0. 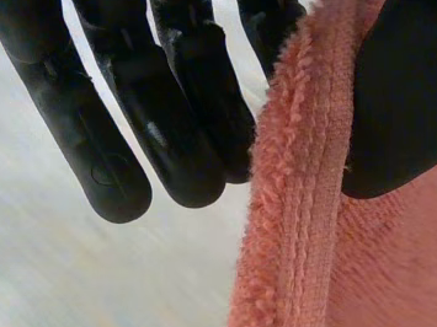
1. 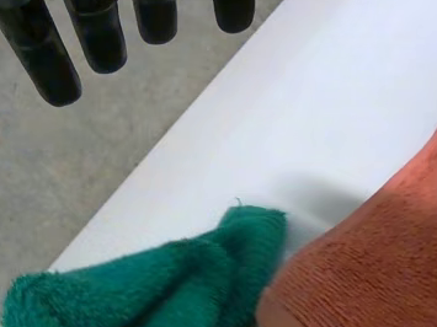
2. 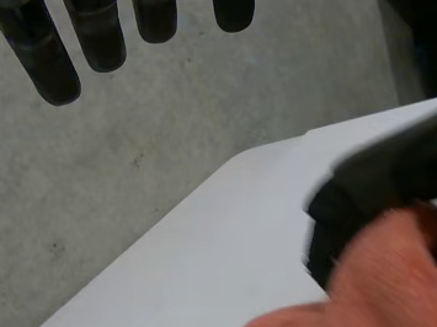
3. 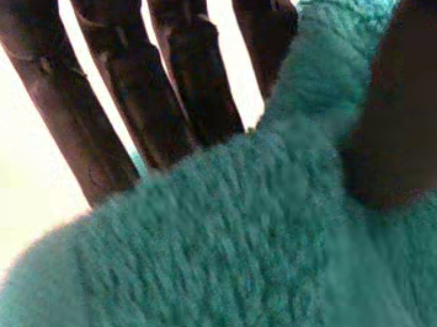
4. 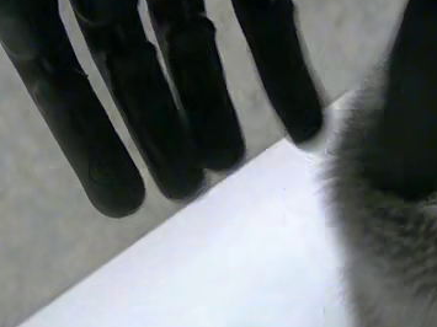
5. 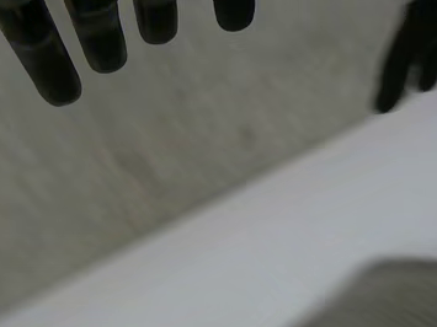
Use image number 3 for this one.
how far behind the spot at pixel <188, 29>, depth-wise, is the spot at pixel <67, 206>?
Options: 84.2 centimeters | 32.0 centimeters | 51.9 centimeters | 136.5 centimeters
51.9 centimeters
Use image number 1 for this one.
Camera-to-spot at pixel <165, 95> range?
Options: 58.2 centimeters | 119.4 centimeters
58.2 centimeters
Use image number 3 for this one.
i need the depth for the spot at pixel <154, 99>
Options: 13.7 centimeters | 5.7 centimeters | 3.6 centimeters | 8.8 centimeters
13.7 centimeters
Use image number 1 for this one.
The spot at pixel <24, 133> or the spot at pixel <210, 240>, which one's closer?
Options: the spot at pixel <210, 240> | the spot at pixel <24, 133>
the spot at pixel <210, 240>
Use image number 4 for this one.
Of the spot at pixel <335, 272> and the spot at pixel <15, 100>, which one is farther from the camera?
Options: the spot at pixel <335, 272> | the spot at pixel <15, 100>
the spot at pixel <15, 100>
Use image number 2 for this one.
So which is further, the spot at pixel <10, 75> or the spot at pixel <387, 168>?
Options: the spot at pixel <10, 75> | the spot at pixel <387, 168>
the spot at pixel <10, 75>
